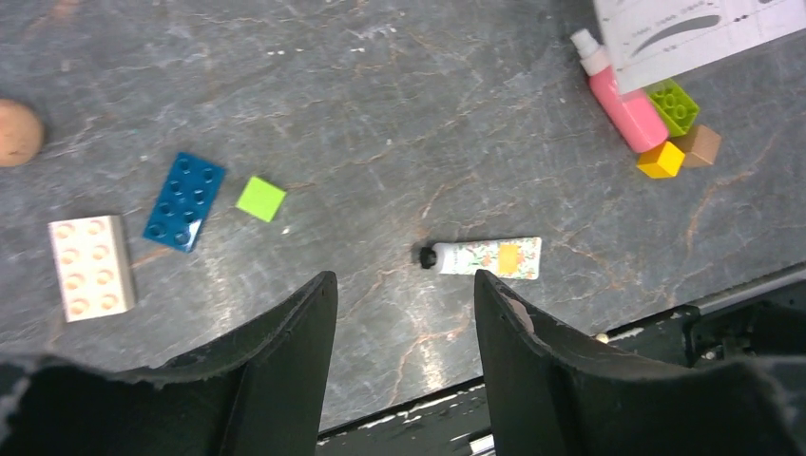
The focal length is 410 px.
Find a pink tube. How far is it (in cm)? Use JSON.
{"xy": [629, 112], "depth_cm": 36.2}
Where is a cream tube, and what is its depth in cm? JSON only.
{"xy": [484, 257], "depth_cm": 33.6}
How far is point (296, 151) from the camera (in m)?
0.308
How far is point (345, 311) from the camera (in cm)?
32.3
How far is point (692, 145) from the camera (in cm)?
38.2
